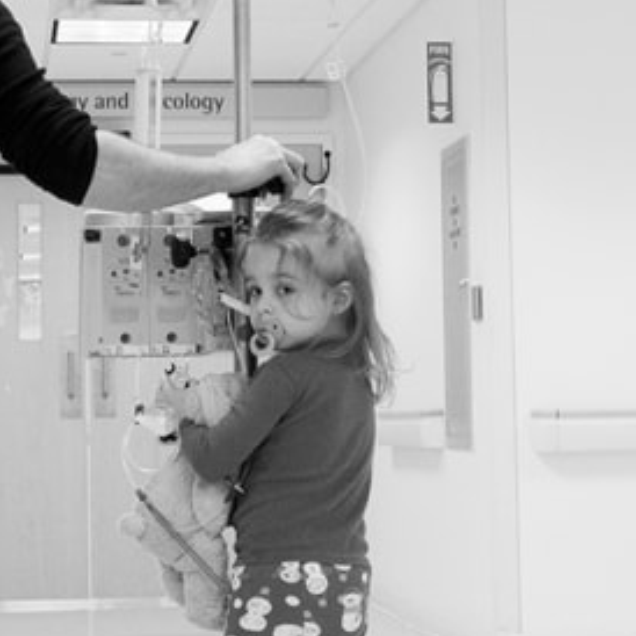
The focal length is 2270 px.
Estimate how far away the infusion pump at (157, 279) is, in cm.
316.2
